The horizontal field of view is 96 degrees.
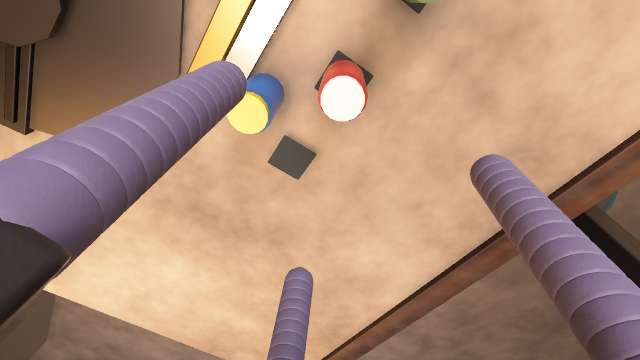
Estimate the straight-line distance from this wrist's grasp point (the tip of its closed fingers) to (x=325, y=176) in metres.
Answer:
0.228

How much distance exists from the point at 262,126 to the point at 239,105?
27 mm

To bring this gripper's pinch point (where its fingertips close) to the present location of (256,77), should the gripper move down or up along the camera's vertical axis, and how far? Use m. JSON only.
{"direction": "up", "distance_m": 0.105}

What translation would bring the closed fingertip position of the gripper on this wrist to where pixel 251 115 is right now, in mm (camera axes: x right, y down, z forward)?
(-70, -61, 120)

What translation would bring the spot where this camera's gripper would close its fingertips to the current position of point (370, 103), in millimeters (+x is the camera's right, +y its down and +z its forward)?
(46, -86, 174)

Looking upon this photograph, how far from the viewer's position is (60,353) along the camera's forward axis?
2785 mm

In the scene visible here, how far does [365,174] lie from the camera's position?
0.363 meters

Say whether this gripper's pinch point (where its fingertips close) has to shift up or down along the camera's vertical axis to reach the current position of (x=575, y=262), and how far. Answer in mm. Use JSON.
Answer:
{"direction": "down", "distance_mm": 18}

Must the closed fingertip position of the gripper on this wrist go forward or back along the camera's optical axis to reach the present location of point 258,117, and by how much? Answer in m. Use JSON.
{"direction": "forward", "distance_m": 0.121}

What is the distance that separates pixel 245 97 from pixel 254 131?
0.032 m

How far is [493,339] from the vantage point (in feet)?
6.913

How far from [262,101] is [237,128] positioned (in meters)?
0.036

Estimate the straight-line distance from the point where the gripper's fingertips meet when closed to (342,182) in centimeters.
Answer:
23.2

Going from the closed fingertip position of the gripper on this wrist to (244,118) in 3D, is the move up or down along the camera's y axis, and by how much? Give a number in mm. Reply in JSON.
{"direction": "up", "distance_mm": 58}

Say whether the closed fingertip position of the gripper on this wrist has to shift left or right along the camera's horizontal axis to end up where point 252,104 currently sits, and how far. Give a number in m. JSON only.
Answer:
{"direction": "left", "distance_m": 0.068}

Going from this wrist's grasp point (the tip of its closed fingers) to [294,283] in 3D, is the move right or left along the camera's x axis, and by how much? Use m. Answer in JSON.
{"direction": "left", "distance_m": 0.023}

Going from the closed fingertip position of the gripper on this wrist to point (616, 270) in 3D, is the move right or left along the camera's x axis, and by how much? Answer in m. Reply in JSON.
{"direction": "right", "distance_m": 0.062}

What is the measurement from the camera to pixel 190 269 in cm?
48.8

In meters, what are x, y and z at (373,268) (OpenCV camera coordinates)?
(0.084, 0.138, 0.451)

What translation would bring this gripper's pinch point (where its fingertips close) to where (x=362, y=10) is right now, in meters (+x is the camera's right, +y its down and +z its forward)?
(0.031, -0.160, 0.129)
